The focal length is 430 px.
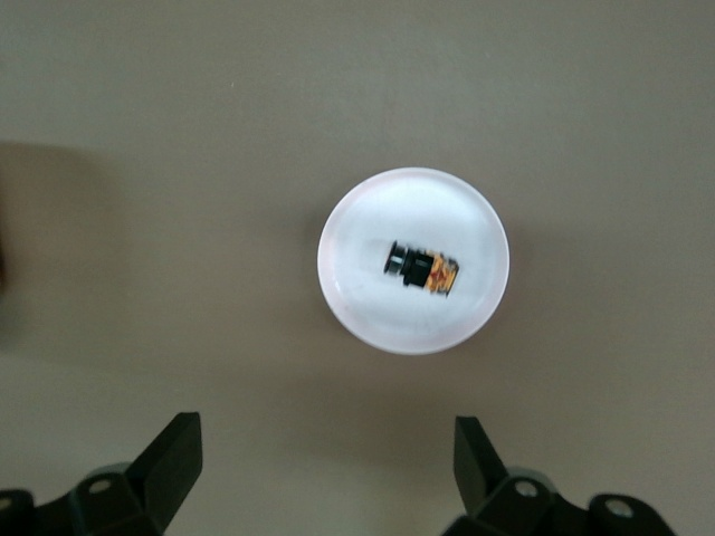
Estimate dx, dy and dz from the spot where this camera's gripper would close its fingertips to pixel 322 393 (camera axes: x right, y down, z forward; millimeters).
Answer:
(-31, 77, 313)

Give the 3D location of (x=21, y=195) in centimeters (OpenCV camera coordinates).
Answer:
(-37.4, -8.2, 47.3)

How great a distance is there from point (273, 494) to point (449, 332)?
0.966ft

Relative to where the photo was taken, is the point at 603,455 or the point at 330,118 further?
the point at 603,455

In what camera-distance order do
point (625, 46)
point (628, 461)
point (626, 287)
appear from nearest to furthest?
point (625, 46) < point (626, 287) < point (628, 461)

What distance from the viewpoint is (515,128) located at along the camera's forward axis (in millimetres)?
392

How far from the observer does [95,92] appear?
43.6cm

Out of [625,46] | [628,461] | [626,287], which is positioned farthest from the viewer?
[628,461]

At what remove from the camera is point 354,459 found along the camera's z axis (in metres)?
0.489

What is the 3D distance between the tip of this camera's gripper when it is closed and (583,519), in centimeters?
9.0

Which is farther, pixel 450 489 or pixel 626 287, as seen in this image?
pixel 450 489

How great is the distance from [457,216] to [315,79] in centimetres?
18.6

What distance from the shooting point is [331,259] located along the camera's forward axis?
434 millimetres

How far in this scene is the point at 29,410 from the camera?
21.15 inches

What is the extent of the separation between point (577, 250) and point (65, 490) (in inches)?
26.72

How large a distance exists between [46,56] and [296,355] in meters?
0.399

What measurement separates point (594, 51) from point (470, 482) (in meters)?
0.390

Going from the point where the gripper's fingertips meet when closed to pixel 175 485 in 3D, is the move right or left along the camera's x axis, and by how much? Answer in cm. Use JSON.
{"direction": "left", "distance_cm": 4.5}

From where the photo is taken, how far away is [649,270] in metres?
0.403

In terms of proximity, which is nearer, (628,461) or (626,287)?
(626,287)

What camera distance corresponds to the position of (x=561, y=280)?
41.6 centimetres

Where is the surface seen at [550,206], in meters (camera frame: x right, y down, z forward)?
(0.178, -0.060, 0.403)

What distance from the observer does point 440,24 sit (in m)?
0.381

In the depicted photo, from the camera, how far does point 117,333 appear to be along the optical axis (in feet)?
1.625

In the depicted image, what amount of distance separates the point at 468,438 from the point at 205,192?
1.284 feet

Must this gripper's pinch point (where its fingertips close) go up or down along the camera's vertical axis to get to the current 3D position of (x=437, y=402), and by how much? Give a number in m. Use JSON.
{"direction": "down", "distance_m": 0.082}

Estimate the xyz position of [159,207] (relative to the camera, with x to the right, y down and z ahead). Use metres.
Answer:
(-0.212, -0.066, 0.455)
